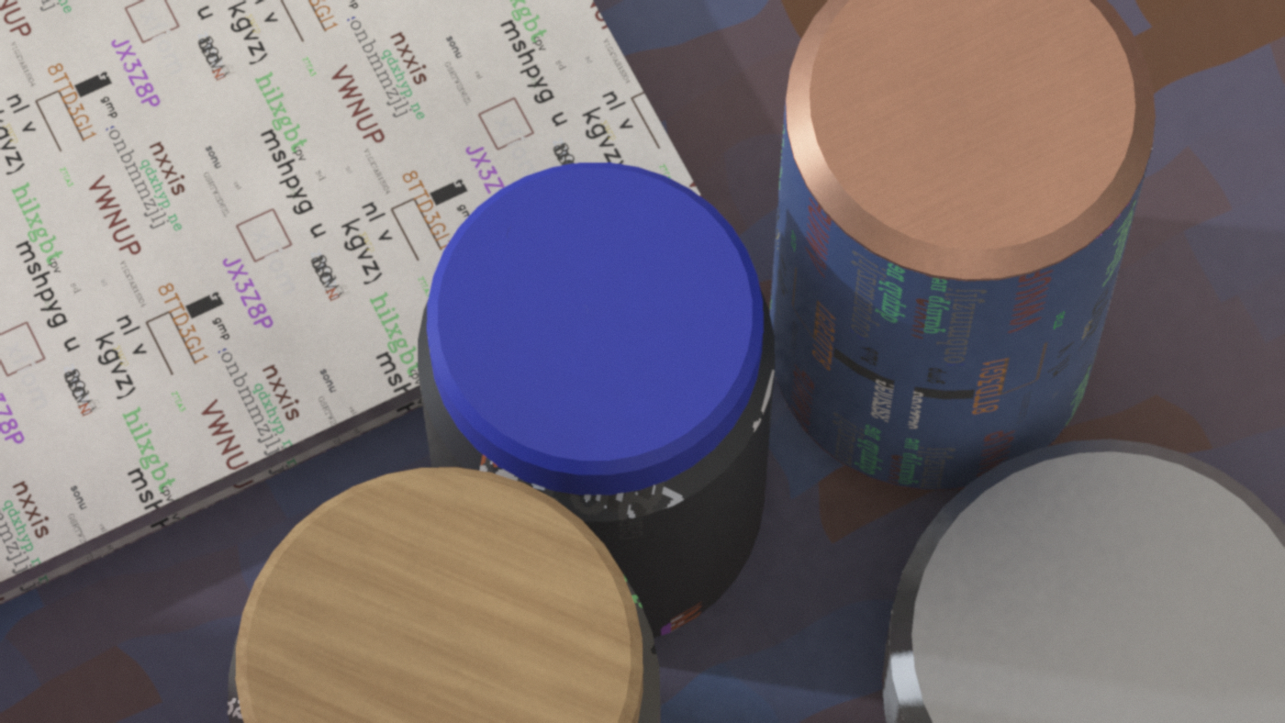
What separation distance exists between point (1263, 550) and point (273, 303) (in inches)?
8.04

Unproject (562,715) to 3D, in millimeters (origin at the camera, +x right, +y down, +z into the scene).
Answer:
(-13, 58, 703)

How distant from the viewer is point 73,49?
2.905 ft

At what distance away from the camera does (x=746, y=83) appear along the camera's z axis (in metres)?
0.90

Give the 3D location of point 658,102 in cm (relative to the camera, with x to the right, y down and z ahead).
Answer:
(0.3, -5.4, 89.5)

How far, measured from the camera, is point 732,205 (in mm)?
886

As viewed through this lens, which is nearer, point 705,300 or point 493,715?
point 493,715

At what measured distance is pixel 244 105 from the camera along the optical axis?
88.1 centimetres

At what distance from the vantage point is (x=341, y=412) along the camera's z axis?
0.86 meters

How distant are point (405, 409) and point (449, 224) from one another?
1.53 inches

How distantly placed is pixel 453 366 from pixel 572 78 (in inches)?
5.32

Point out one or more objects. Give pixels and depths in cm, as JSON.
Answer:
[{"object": "jar", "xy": [609, 371], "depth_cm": 76.3}]

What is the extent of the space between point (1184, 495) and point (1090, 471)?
0.73 inches

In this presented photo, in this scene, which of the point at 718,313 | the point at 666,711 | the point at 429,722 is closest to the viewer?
the point at 429,722

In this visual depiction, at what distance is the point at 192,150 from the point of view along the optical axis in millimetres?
877

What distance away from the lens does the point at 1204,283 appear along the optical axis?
2.887ft

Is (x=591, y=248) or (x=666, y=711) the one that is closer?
(x=591, y=248)

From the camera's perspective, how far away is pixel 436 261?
0.87m
